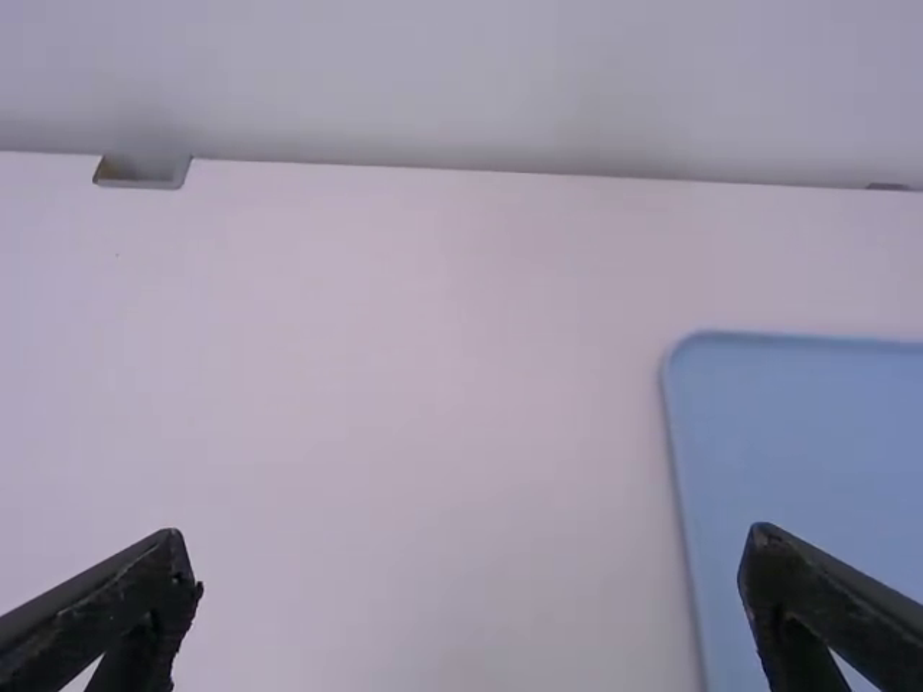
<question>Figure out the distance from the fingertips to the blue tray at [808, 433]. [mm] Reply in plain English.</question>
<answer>Straight-line range from the fingertips to the blue tray at [808, 433]: 308 millimetres.</answer>
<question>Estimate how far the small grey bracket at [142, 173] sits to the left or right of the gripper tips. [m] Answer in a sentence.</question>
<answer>The lateral offset of the small grey bracket at [142, 173] from the gripper fingertips is 0.242 metres left.</answer>
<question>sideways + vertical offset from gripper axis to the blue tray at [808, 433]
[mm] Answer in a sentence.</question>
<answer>To line the gripper up with the blue tray at [808, 433] in its own frame, it should move 200 millimetres right and 113 millimetres down.</answer>
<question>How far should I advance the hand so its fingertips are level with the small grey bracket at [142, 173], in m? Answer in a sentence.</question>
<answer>The forward distance from the fingertips along the approach axis to the small grey bracket at [142, 173] is 0.363 metres.</answer>
